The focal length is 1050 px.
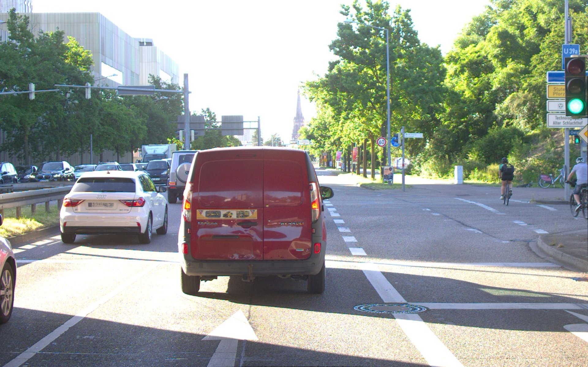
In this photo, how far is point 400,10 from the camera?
67.8 meters

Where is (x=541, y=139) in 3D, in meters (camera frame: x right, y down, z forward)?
(17.11, -2.78, 71.94)

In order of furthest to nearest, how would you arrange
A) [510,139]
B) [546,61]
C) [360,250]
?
[510,139]
[546,61]
[360,250]

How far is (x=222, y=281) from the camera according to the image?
41.3ft

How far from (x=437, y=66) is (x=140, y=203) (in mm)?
48211

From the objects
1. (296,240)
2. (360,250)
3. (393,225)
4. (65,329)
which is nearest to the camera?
(65,329)

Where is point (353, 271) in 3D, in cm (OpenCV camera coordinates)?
(90, 134, 1545)

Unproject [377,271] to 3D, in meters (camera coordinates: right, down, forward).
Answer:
(1.26, 1.34, 15.50)

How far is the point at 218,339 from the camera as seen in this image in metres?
9.33

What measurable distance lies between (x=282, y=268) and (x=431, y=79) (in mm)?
54889

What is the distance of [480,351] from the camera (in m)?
8.82

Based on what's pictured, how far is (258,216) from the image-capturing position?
39.0 ft

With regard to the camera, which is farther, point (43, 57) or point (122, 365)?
point (43, 57)

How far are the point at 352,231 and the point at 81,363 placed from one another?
16.3m

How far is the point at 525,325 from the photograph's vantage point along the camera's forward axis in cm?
1027

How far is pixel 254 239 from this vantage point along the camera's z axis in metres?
11.9

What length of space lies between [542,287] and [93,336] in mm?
6388

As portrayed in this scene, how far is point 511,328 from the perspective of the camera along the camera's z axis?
10.2 m

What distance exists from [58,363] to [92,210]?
1147 cm

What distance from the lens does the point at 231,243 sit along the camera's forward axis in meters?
11.9

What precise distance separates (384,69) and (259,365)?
61.9 m

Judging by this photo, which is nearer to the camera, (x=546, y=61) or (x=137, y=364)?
(x=137, y=364)

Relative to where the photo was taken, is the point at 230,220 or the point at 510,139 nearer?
the point at 230,220
